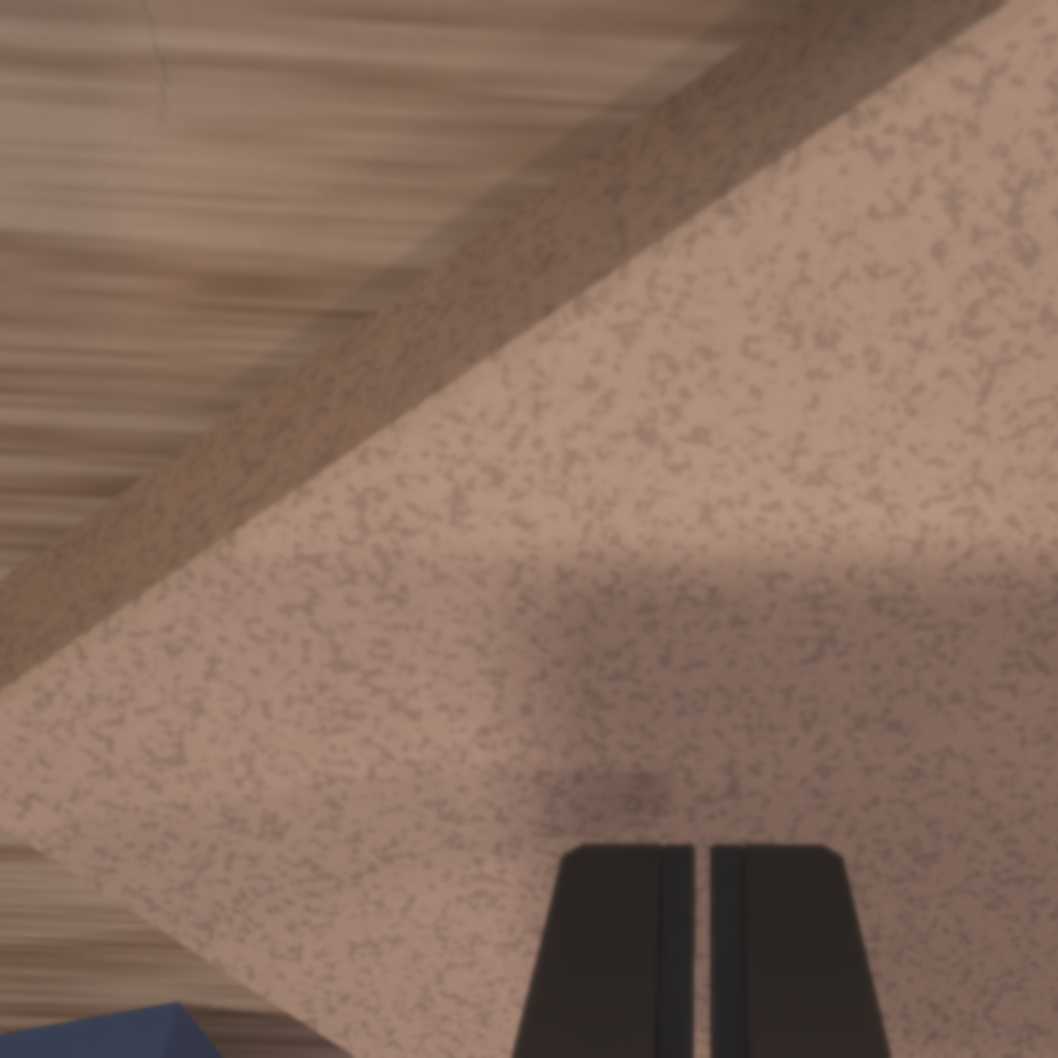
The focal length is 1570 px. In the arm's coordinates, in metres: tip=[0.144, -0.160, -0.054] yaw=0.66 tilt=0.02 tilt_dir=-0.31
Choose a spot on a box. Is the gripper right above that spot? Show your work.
Box: at (865, 585)
Going straight down, the gripper lands at: (701, 754)
Gap right in the image ≈ 0.010 m
Gap up in the image ≈ 0.015 m
Image right, in the arm's axes = (cos(yaw), sin(yaw)) = (cos(0.66), sin(0.66)) = (0.790, 0.613)
Image up, in the arm's axes = (-sin(yaw), cos(yaw)) = (-0.613, 0.790)
Move = gap right × image right + gap up × image up = 0.010 × (0.790, 0.613) + 0.015 × (-0.613, 0.790) = (-0.001, 0.018) m
Target = tip + move = (0.144, -0.160) + (-0.001, 0.018) = (0.143, -0.142) m
Length of the move = √((-0.001)² + 0.018²) = 0.018 m
Lined up (within 0.02 m)? 0.018 < 0.02, so yes
